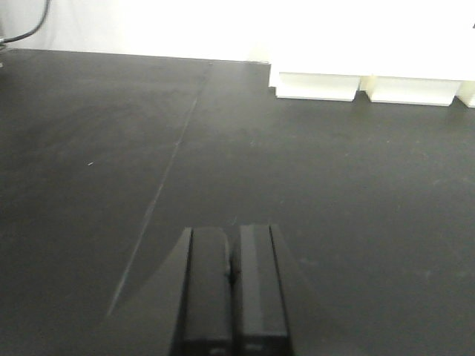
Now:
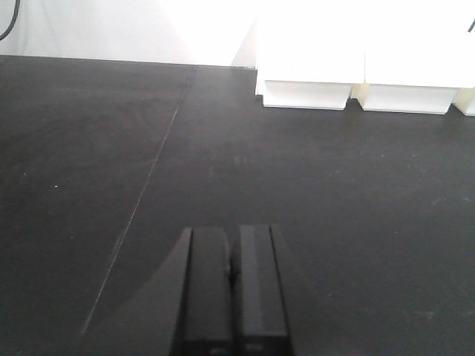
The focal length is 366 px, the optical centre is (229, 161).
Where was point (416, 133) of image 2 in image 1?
[421, 122]
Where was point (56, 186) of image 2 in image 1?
[89, 164]
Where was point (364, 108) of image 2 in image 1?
[372, 100]
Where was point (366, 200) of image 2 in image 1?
[371, 180]
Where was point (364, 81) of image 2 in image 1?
[372, 74]
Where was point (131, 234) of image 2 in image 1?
[159, 204]
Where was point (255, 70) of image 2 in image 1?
[268, 65]
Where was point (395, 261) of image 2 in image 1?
[396, 230]
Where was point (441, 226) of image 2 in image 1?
[440, 203]
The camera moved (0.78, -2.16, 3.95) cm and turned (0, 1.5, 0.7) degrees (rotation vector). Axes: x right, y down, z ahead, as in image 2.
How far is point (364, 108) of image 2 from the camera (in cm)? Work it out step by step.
In image 1: (372, 100)
Lens distortion: small
Corrected for the turn = (372, 100) rotated by (0, -1.5, -0.7) degrees = (360, 99)
Disparity in y = 99 − 108 = -9 px, too small to triangulate
Estimated depth ≈ 57.9 cm
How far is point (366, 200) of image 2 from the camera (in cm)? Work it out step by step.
In image 1: (371, 180)
Lens distortion: small
Corrected for the turn = (371, 180) rotated by (0, -1.5, -0.7) degrees = (360, 178)
Disparity in y = 178 − 200 = -22 px
Pixels from centre = 178 − 161 = 17 px
Depth = (focal length × move down − pixels from centre × move ahead) ÷ disparity = (366 × (-2.16) − 17 × 3.95) ÷ (-22) = (-790.56 − 67.15) ÷ (-22) = -857.71 ÷ (-22) = 39.0 cm
